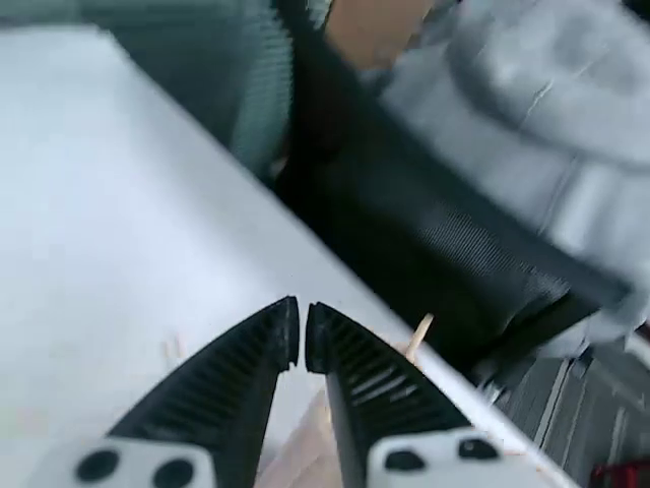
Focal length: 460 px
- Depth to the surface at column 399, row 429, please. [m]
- 0.085 meters.
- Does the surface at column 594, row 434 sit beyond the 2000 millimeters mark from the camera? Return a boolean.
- False
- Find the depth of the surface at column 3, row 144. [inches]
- 17.9 inches.
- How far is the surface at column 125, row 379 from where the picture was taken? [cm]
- 35.4 centimeters.
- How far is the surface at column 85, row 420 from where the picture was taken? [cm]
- 32.5 centimeters.
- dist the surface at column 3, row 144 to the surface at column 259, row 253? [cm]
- 27.4 centimeters.
